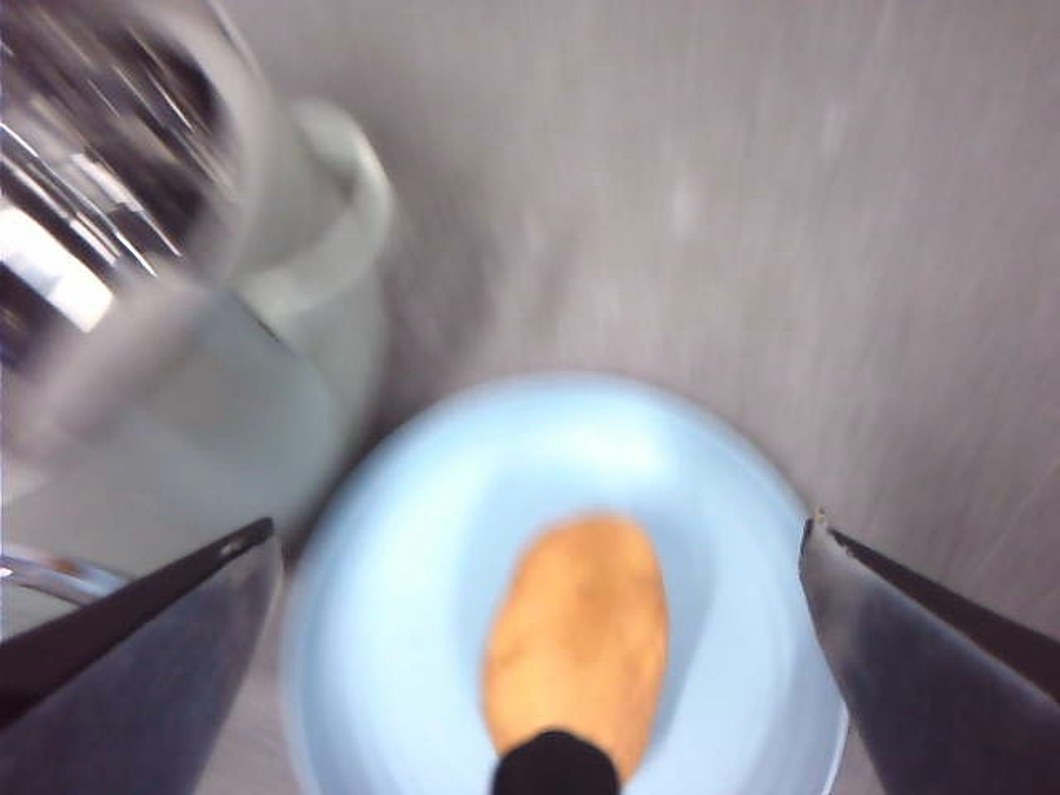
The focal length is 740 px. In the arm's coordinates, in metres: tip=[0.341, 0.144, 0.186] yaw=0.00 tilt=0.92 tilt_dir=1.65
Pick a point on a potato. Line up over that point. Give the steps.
Potato: pixel (575, 645)
Going straight down, the gripper lands at: (575, 669)
Gap right in the image ~ 0.001 m
Gap up in the image ~ 0.007 m
Image right, in the arm's axes = (cos(yaw), sin(yaw)) = (cos(0.00), sin(0.00)) = (1.000, 0.000)
Image up, in the arm's axes = (-sin(yaw), cos(yaw)) = (0.000, 1.000)
Move = gap right * image right + gap up * image up = 0.001 * (1.000, 0.000) + 0.007 * (0.000, 1.000) = (0.001, 0.007) m
New position = tip + move = (0.341, 0.144) + (0.001, 0.007) = (0.342, 0.151) m
Length of the move = sqrt(0.001**2 + 0.007**2) = 0.007 m
Already lined up (within 0.02 m)? 0.007 < 0.02, so yes
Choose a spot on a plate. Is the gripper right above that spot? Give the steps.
Plate: pixel (414, 547)
Going straight down, the gripper lands at: (575, 669)
Gap right in the image ~ -0.068 m
Gap up in the image ~ 0.058 m
Image right, in the arm's axes = (cos(yaw), sin(yaw)) = (cos(0.00), sin(0.00)) = (1.000, 0.000)
Image up, in the arm's axes = (-sin(yaw), cos(yaw)) = (0.000, 1.000)
Move = gap right * image right + gap up * image up = -0.068 * (1.000, 0.000) + 0.058 * (0.000, 1.000) = (-0.068, 0.058) m
New position = tip + move = (0.341, 0.144) + (-0.068, 0.058) = (0.273, 0.202) m
Length of the move = sqrt((-0.068)**2 + 0.058**2) = 0.089 m
Lined up (within 0.02 m)? 0.089 >= 0.02, so no
